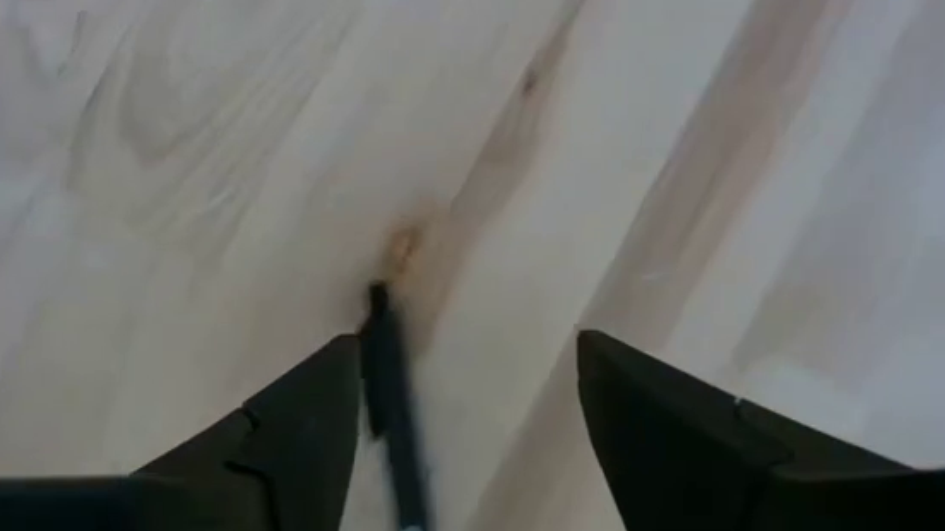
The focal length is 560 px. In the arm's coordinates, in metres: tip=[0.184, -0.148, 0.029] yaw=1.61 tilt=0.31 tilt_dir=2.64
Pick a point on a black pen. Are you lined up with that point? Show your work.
Black pen: pixel (394, 420)
Spot straight below the gripper: (423, 308)
Offset right in the image: about -0.009 m
Offset up in the image: about -0.031 m
Image right, in the arm's axes = (cos(yaw), sin(yaw)) = (cos(1.61), sin(1.61)) = (-0.039, 0.999)
Image up, in the arm's axes = (-sin(yaw), cos(yaw)) = (-0.999, -0.039)
Move = offset right * image right + offset up * image up = -0.009 * (-0.039, 0.999) + (-0.031) * (-0.999, -0.039) = (0.031, -0.008) m
Goal = tip + move = (0.184, -0.148) + (0.031, -0.008) = (0.215, -0.156) m
Length of the move = sqrt(0.031^2 + (-0.008)^2) = 0.032 m
Lined up (within 0.02 m)? 0.032 >= 0.02, so no
